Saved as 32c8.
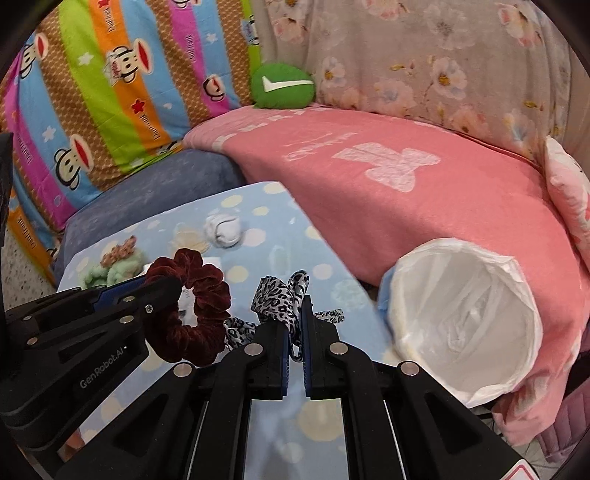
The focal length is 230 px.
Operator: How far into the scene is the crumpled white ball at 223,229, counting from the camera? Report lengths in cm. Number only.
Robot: 35.9
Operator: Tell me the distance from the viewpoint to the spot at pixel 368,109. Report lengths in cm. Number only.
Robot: 92.8
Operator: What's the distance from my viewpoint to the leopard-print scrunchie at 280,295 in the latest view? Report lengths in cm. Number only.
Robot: 11.8
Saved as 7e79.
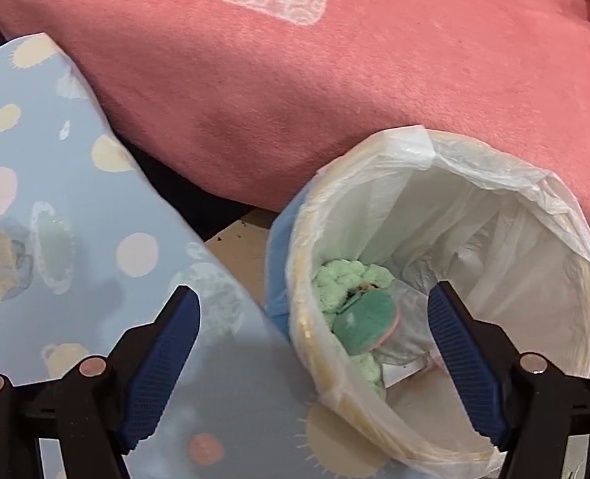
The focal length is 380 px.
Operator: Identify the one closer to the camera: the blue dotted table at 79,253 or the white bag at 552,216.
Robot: blue dotted table
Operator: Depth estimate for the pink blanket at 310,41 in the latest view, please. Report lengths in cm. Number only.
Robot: 28.2
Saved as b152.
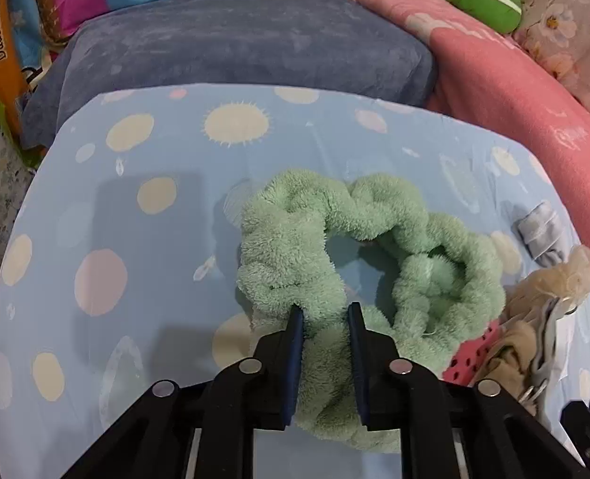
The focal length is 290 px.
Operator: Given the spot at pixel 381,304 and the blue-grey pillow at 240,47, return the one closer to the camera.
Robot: spot at pixel 381,304
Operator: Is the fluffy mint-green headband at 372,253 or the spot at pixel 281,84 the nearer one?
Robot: fluffy mint-green headband at 372,253
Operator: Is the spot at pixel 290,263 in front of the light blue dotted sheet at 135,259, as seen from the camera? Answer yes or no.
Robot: Yes
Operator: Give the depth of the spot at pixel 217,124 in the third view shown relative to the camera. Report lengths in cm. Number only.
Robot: 24.8
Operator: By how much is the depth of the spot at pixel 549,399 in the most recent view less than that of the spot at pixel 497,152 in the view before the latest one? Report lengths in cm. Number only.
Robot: 16.0
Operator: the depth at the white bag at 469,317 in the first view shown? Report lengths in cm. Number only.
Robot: 33.0
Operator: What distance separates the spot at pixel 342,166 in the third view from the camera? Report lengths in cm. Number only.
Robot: 23.9
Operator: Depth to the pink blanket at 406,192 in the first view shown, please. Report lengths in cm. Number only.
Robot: 38.8
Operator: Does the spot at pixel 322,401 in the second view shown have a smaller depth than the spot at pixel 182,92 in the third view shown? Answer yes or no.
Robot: Yes
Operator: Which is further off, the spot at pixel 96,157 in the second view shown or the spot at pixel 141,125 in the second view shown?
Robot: spot at pixel 141,125 in the second view shown
